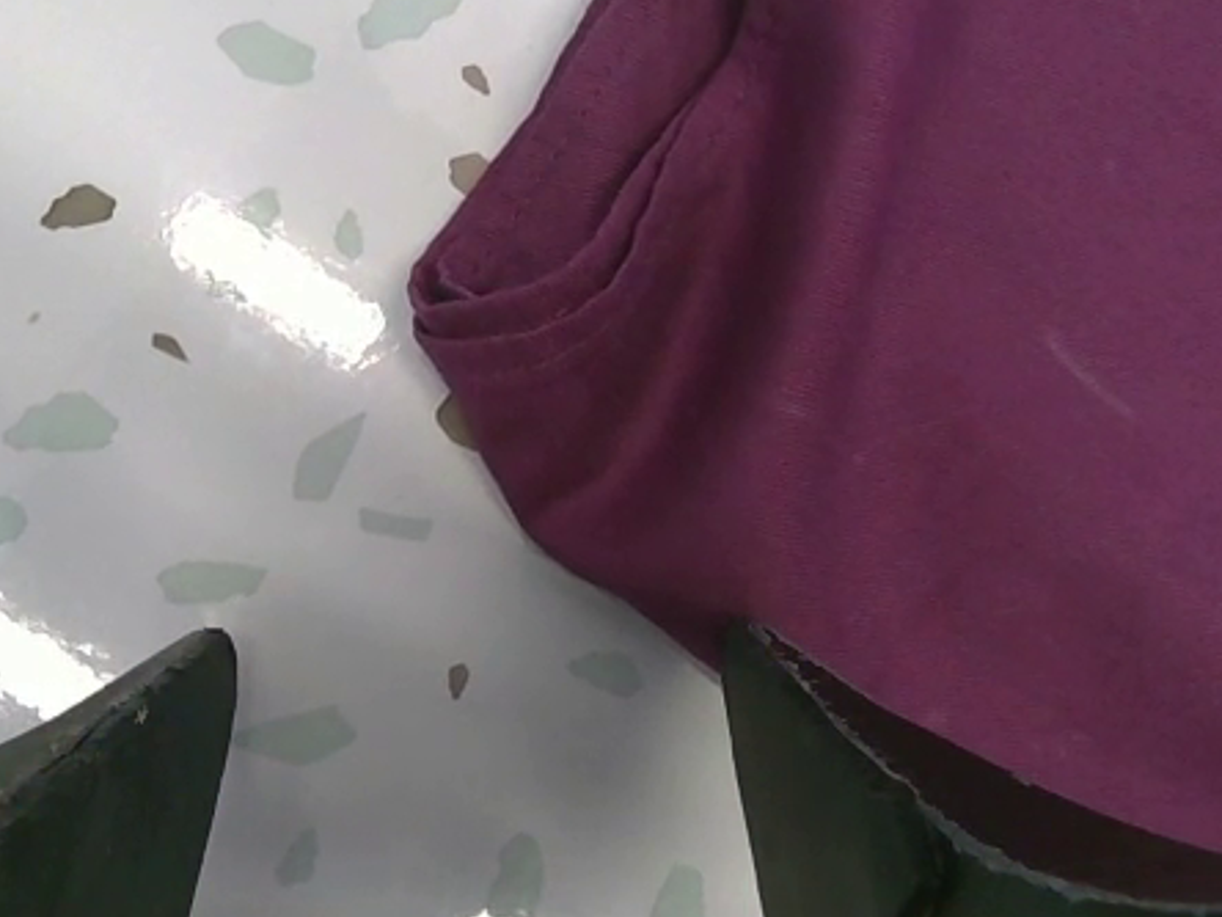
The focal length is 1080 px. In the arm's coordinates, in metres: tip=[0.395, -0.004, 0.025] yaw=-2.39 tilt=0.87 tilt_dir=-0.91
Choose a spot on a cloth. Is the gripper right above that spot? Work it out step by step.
Cloth: pixel (912, 304)
Spot straight below the gripper: (476, 637)
Error right in the picture ≈ 0.066 m
Error up in the picture ≈ 0.050 m
Picture right, in the arm's axes = (cos(yaw), sin(yaw)) = (cos(-2.39), sin(-2.39)) = (-0.731, -0.683)
Picture up, in the arm's axes = (-sin(yaw), cos(yaw)) = (0.683, -0.731)
Move = error right × picture right + error up × picture up = 0.066 × (-0.731, -0.683) + 0.050 × (0.683, -0.731) = (-0.014, -0.082) m
Target = tip + move = (0.395, -0.004) + (-0.014, -0.082) = (0.381, -0.086) m
Length of the move = √((-0.014)² + (-0.082)²) = 0.083 m
Lined up (within 0.02 m)? 0.083 ≥ 0.02, so no
